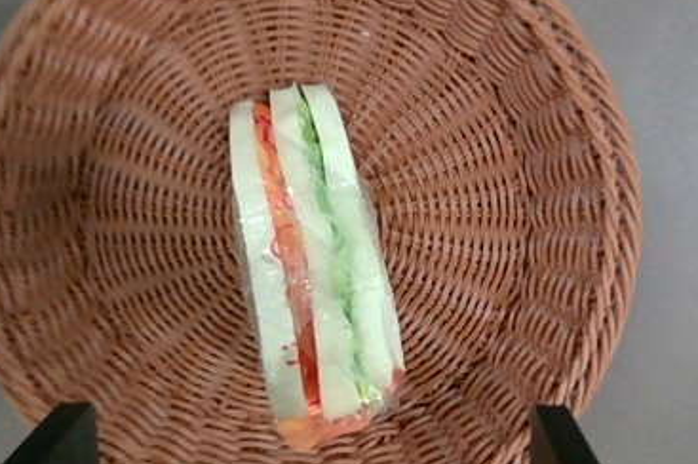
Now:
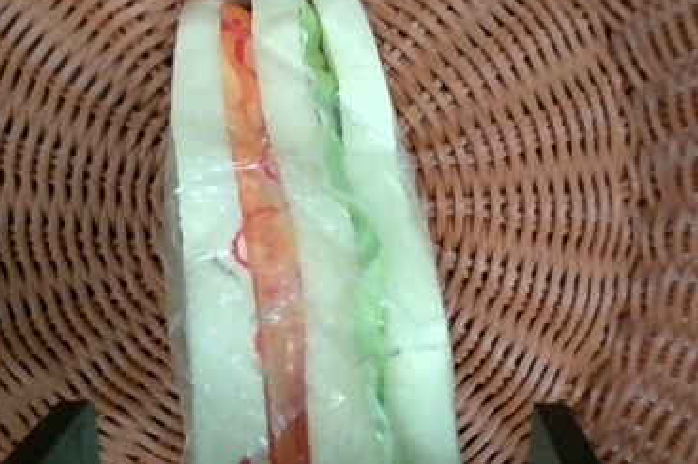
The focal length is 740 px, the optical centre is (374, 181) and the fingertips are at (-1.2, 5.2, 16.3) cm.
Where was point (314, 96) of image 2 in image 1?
[308, 159]
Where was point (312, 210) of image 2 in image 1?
[310, 224]
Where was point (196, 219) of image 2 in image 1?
[252, 235]
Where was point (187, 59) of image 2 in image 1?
[237, 142]
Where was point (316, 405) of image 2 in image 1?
[316, 319]
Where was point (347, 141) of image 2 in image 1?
[328, 183]
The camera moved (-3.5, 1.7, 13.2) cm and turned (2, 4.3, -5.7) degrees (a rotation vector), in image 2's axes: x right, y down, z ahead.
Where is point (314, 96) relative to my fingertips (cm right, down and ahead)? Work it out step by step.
Match in image 1: (308, 159)
Lens distortion: small
Without the rotation = (308, 159) rotated by (-2, -4.3, 5.7) degrees = (253, 175)
Parallax in y = 175 - 96 = 79 px
Pixels from centre = 175 - 181 = -6 px
Depth = (focal length · move down - pixels from centre · move ahead) / parallax = (740 · 1.7 - (-6) · 13.2) / 79 = (1258 - (-79.2)) / 79 = 1337.2 / 79 = 16.9 cm
Right of the camera = (x - centre x) · depth / focal length = (314 - 374) · 16.9 / 740 = -1.4 cm
Down from the camera = (y - centre y) · depth / focal length = (96 - 181) · 16.9 / 740 = -1.9 cm
From the fingertips = (right, down, depth) - fingertips = (-1.4, -1.9, 16.9) - (-1.2, 5.2, 16.3) = (-0.2, -7.1, 0.6) cm
Between the fingers? no
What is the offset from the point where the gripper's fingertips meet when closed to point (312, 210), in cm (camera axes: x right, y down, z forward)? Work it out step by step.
Match in image 1: (310, 224)
Lens distortion: small
Without the rotation = (310, 224) rotated by (-2, -4.3, 5.7) degrees = (248, 241)
Parallax in x = 248 - 312 = -64 px
Pixels from centre = 248 - 374 = -126 px
Depth = (focal length · move right - pixels from centre · move ahead) / parallax = (740 · (-3.5) - (-126) · 13.2) / (-64) = (-2590 - (-1663.2)) / (-64) = -926.8 / (-64) = 14.5 cm
Right of the camera = (x - centre x) · depth / focal length = (312 - 374) · 14.5 / 740 = -1.2 cm
Down from the camera = (y - centre y) · depth / focal length = (210 - 181) · 14.5 / 740 = 0.6 cm
From the fingertips = (right, down, depth) - fingertips = (-1.2, 0.6, 14.5) - (-1.2, 5.2, 16.3) = (0.0, -4.6, -1.8) cm
Between the fingers? no
